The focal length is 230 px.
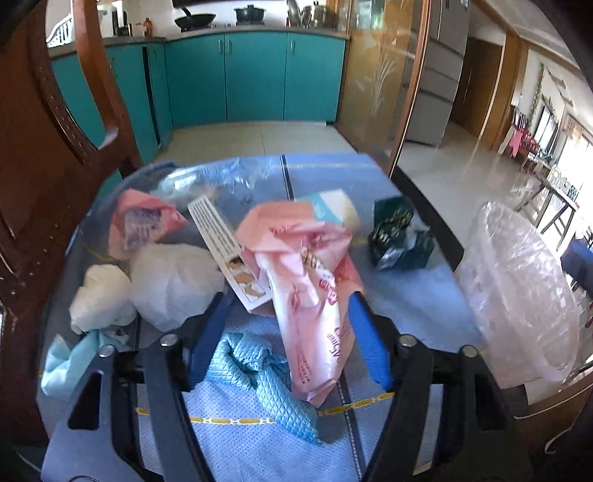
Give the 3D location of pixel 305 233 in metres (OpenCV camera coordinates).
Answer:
(0.011, -0.003, 0.149)

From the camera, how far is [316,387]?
109 mm

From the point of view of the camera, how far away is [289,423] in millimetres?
103

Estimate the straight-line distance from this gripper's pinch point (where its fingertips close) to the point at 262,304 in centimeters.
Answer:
2.8

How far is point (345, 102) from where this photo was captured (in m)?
1.428

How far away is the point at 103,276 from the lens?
0.121 meters

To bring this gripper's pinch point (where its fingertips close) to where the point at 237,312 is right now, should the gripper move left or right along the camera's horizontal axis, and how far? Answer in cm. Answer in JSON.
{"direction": "left", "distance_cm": 4.2}

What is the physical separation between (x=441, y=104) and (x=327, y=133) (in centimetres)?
113.4

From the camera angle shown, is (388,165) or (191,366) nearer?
(191,366)

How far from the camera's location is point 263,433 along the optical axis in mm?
114

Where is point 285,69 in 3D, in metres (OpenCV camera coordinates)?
(-0.019, -1.182, 1.279)

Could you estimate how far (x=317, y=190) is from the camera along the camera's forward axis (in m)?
0.302

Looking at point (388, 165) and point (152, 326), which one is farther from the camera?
point (388, 165)

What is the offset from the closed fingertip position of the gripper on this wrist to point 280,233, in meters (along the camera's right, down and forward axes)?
(-0.005, -0.038, 0.013)

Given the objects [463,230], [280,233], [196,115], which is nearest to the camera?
[280,233]

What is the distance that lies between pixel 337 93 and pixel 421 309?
1.764m

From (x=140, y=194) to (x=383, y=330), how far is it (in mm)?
227

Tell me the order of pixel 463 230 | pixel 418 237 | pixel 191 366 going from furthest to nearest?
pixel 463 230 → pixel 418 237 → pixel 191 366

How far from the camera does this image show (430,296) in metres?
0.189

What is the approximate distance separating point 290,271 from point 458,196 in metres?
1.574

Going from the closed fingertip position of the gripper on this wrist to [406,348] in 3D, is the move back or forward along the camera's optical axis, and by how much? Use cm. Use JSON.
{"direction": "back", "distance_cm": 6.3}

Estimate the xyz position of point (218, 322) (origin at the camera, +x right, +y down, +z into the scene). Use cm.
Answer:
(-3.2, 3.9, 9.7)

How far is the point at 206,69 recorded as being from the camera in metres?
1.167

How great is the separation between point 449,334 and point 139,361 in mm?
233

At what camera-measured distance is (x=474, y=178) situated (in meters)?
1.448

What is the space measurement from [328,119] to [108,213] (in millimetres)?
1780

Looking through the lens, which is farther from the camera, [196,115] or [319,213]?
[196,115]
